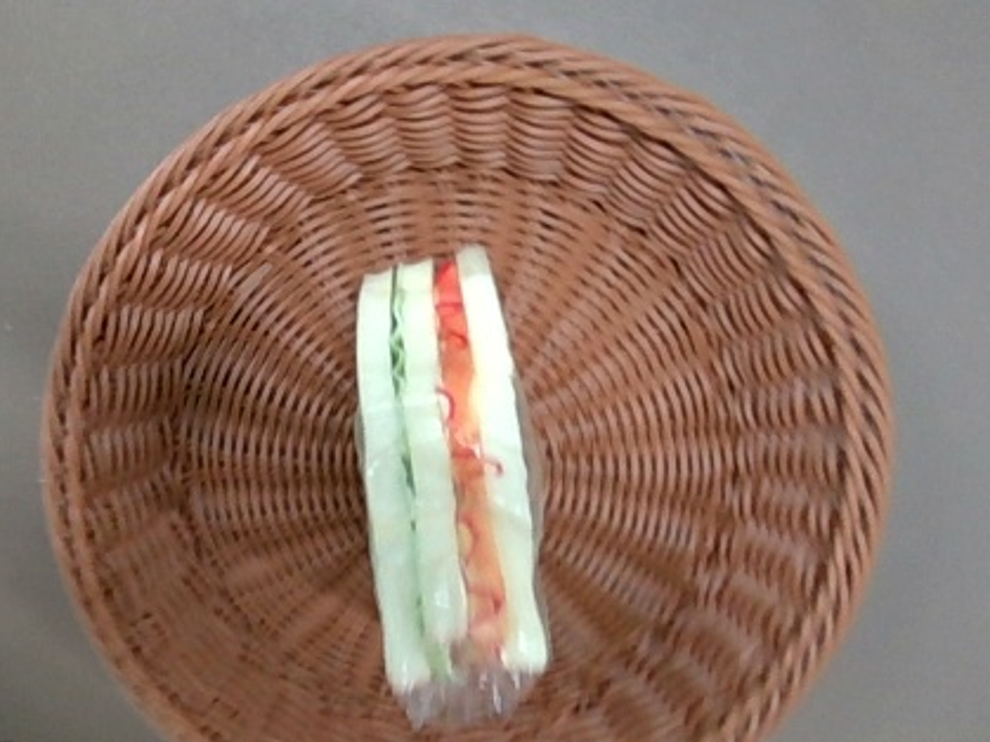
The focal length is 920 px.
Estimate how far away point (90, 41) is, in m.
0.345
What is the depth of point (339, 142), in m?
0.313
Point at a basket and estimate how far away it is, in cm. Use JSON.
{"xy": [190, 499], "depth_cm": 37.6}
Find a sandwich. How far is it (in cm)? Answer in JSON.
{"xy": [452, 490], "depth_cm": 27.2}
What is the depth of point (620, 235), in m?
0.335
